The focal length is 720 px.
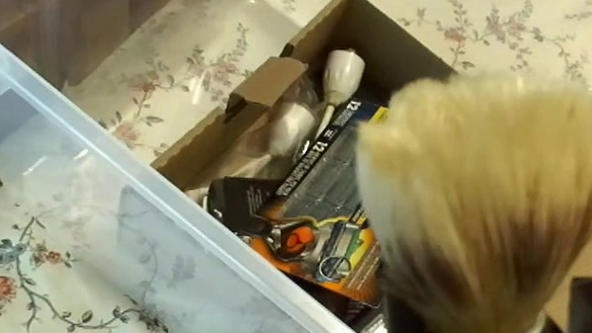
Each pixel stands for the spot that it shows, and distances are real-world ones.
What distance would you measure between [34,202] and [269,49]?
0.263 metres

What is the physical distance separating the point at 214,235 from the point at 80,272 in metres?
0.268

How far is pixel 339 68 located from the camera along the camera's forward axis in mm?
674

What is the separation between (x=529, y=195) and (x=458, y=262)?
0.018 meters

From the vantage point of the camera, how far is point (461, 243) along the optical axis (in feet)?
0.432

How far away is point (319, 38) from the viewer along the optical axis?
0.650 m

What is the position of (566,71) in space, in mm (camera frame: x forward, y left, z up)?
(801, -304, 107)

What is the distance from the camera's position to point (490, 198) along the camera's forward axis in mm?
131

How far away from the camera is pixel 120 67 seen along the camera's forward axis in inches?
25.82

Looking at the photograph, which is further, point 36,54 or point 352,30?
point 352,30

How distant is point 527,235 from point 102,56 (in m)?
0.566

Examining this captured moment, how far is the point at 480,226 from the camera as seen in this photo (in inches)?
5.17

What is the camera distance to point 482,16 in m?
0.814

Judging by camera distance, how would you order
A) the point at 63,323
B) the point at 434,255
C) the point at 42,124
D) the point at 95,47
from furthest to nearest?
the point at 95,47
the point at 63,323
the point at 42,124
the point at 434,255

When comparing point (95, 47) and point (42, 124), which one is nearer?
point (42, 124)

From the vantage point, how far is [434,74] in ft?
2.176

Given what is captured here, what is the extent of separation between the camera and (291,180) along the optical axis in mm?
604

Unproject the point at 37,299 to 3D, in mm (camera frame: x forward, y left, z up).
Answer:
(544, 187, -99)

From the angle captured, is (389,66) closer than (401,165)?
No

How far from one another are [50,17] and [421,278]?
462 mm

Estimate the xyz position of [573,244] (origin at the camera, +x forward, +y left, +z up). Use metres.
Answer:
(0.134, -0.053, -0.015)

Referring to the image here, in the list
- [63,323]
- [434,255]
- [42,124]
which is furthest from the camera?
[63,323]
